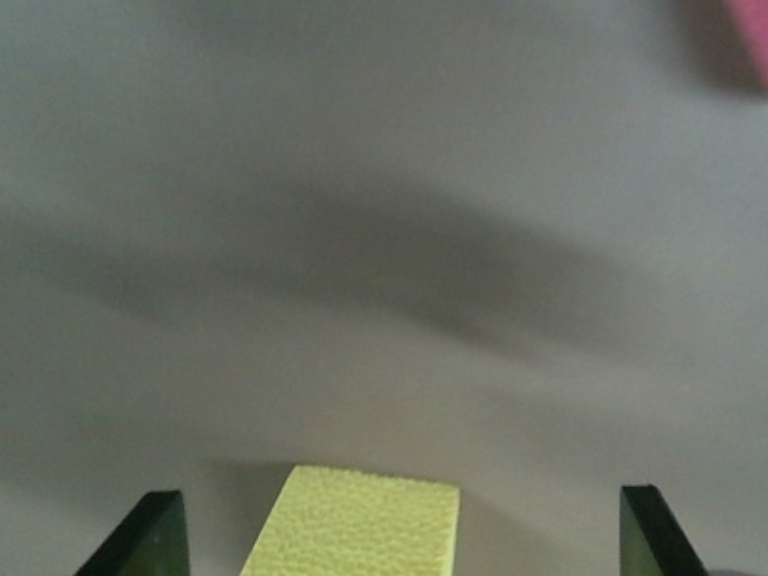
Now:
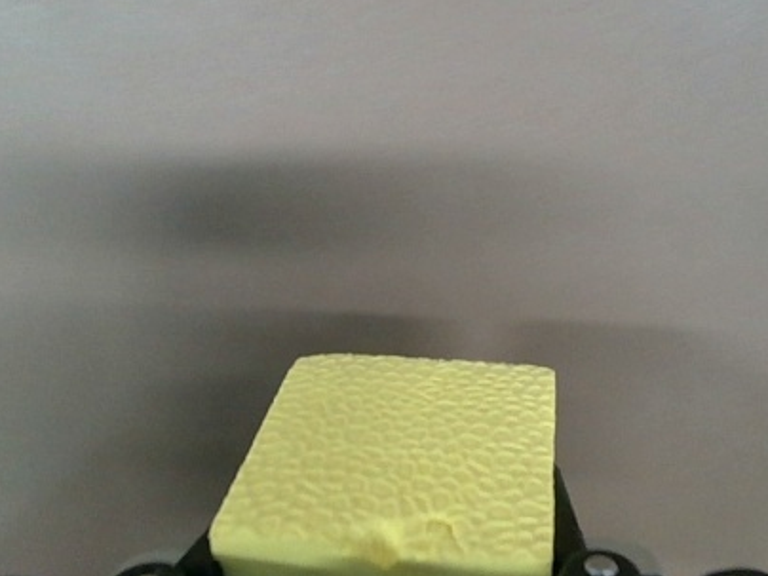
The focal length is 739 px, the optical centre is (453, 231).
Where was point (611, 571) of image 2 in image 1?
on the gripper
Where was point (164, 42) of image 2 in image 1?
out of view
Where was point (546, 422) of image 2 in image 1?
moved
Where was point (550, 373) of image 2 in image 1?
moved
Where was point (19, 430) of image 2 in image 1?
out of view
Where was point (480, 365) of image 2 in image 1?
moved
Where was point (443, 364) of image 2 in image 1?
moved
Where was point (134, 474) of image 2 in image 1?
out of view
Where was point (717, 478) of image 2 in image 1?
out of view
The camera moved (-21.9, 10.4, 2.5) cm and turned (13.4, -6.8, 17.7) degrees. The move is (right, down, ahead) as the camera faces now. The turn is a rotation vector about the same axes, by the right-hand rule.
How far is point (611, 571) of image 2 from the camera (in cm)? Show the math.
Match in image 1: it moves with the camera, so can't triangulate
Depth ≈ 11.2 cm
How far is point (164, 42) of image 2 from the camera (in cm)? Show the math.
Match in image 1: out of view, so can't triangulate
Depth ≈ 23.6 cm
